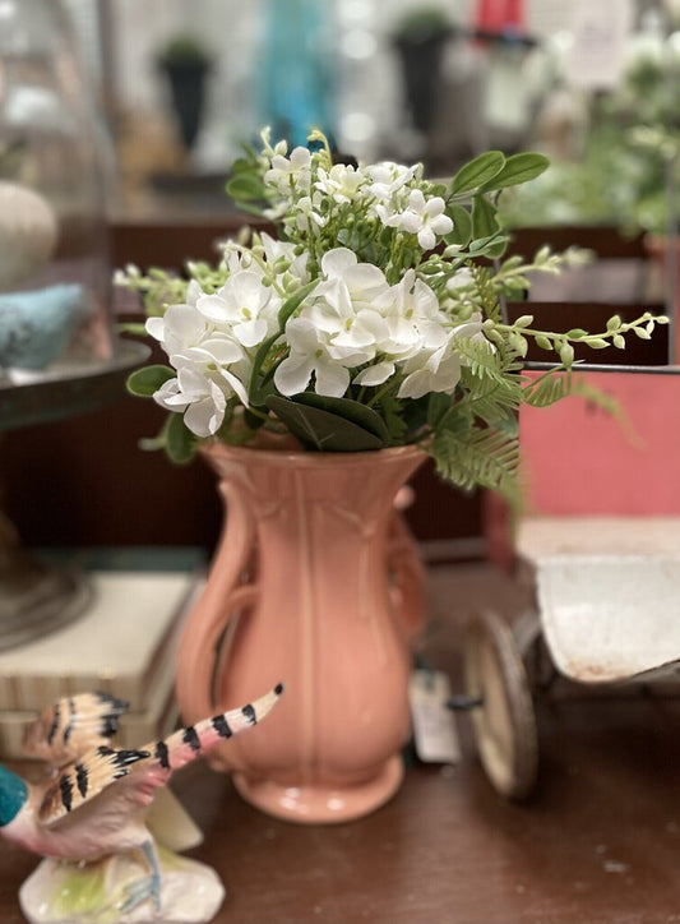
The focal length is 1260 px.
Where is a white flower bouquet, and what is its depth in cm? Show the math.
Location: (360, 315)
Endpoints: (146, 323), (662, 319)
Apparent span = sqrt((662 - 146)**2 + (323 - 319)**2) = 516 px
True span ~ 26.6 cm
Depth = focal length * true span / apparent span = 1260 * 26.6 / 516 = 65.0 cm
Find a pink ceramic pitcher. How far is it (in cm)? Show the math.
Location: (310, 625)
Endpoints: (310, 452), (310, 819)
Apparent span = 819 - 452 = 367 px
True span ~ 21.9 cm
Depth = focal length * true span / apparent span = 1260 * 21.9 / 367 = 75.2 cm
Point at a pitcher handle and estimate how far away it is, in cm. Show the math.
Location: (216, 609)
Endpoints: (185, 719), (241, 491)
Apparent span = sqrt((241 - 185)**2 + (719 - 491)**2) = 235 px
True span ~ 14.0 cm
Depth = focal length * true span / apparent span = 1260 * 14.0 / 235 = 75.1 cm
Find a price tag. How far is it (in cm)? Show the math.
Location: (433, 717)
Endpoints: (425, 670), (440, 762)
Apparent span = sqrt((440 - 425)**2 + (762 - 670)**2) = 93 px
True span ~ 6.4 cm
Depth = focal length * true span / apparent span = 1260 * 6.4 / 93 = 86.7 cm
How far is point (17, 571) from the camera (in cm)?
92.1
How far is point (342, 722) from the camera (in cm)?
74.2
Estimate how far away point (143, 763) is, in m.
0.666
